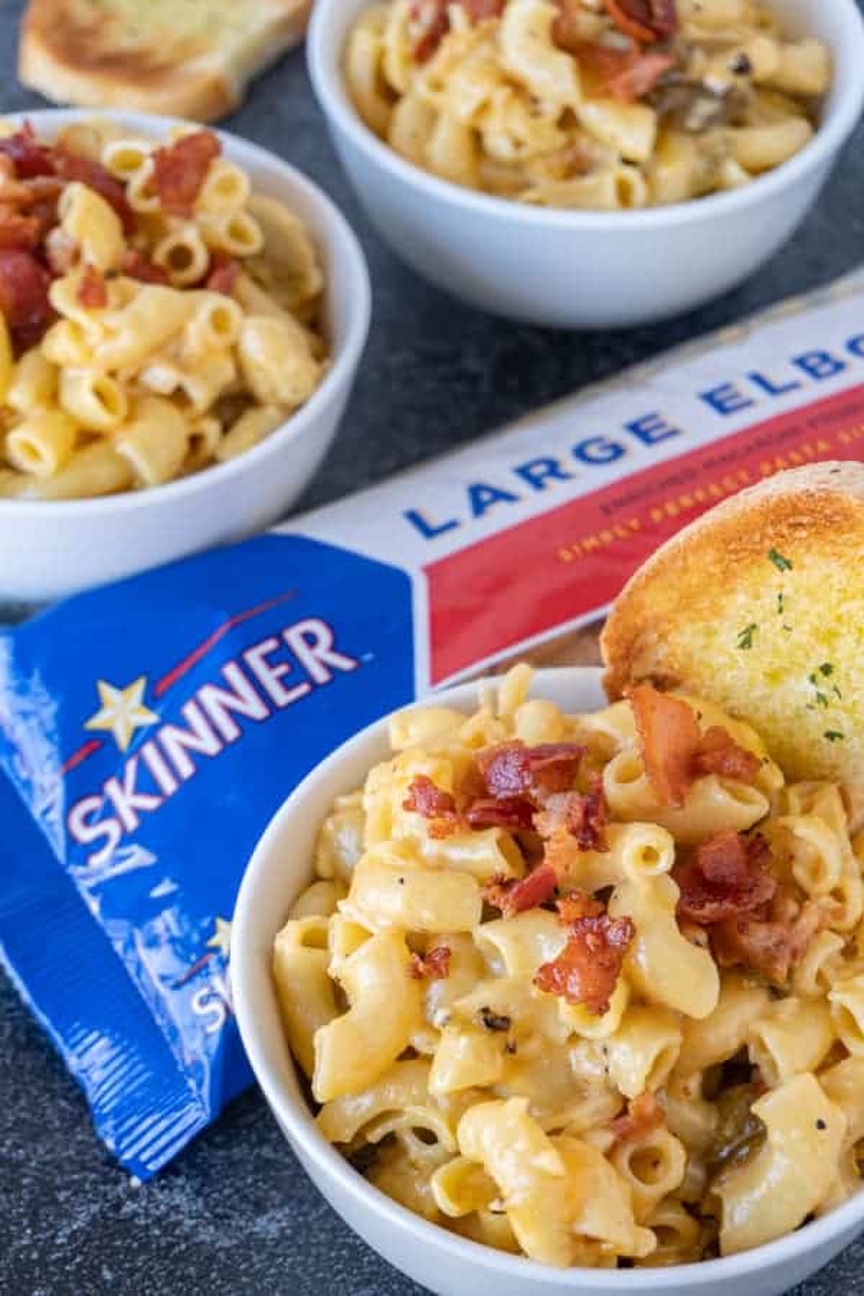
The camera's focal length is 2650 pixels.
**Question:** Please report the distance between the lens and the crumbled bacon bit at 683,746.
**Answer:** 473 mm

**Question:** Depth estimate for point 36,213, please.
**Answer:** 592 mm

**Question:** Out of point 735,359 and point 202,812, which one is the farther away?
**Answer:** Point 735,359

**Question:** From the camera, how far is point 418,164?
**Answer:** 640 mm

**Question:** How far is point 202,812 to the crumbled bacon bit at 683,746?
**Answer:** 122 mm

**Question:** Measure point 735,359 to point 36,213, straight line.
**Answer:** 171 mm

